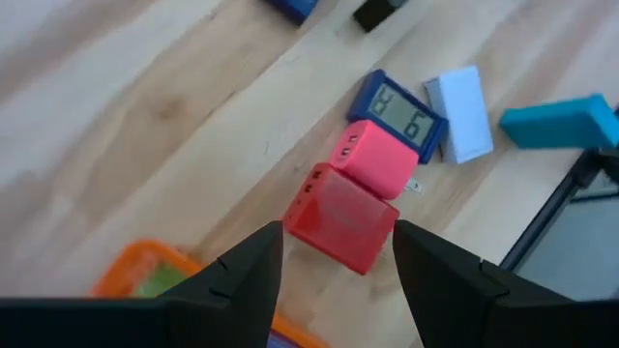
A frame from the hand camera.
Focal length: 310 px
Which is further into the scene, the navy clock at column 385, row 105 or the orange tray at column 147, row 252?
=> The navy clock.
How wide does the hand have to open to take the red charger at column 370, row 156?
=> 3.2 centimetres.
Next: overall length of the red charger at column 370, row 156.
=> 4.6 centimetres.
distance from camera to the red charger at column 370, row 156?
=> 17.2 centimetres.
